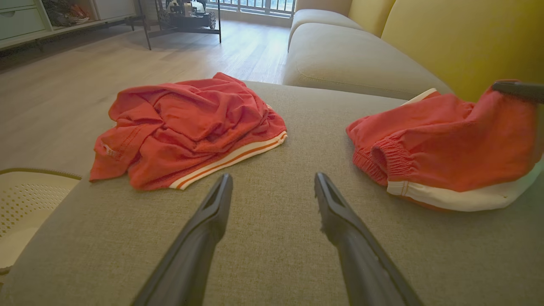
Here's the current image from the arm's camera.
Figure out whether the spot at pixel (204, 219) or the spot at pixel (481, 273) is nearer the camera.
Answer:
The spot at pixel (204, 219)
Need the farther of the spot at pixel (465, 292) and the garment at (446, 148) from the camera.
Answer:
The garment at (446, 148)
Which is the far one, the spot at pixel (129, 240) or the spot at pixel (349, 219)?
Answer:
The spot at pixel (129, 240)
Work out how far the spot at pixel (269, 46) is from the camera's viewpoint. [cm]
Answer:
About 203.9 cm
How far into the scene is the spot at pixel (404, 232), counting from the camera? [cm]
Answer:
About 19.5 cm
Length of the straight line joining the spot at pixel (129, 240) and the garment at (446, 148)? [cm]
Answer:
About 31.7 cm
